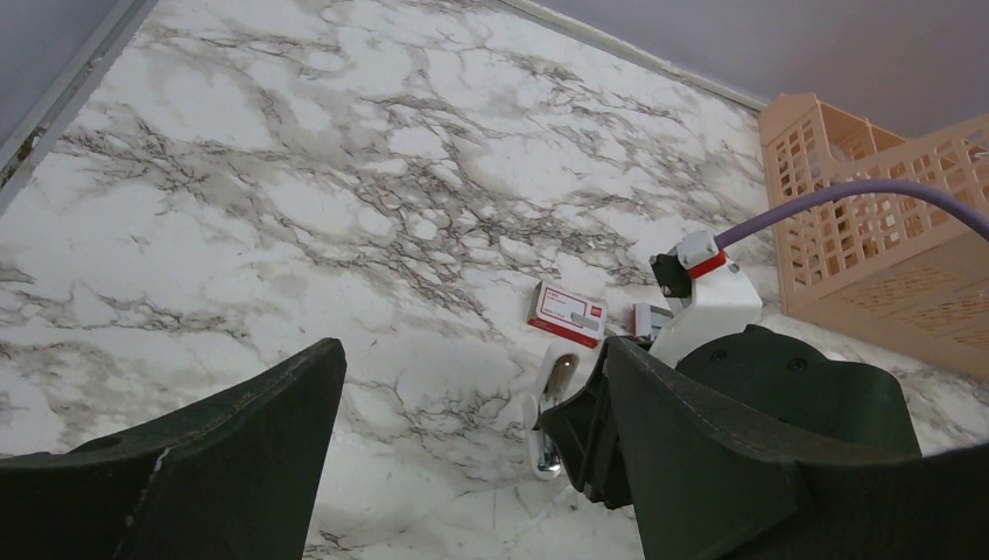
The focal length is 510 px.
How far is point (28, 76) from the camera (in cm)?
41.4
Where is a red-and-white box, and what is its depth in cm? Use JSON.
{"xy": [568, 315], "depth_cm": 45.4}
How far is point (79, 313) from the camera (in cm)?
34.5
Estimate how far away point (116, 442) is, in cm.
7.5
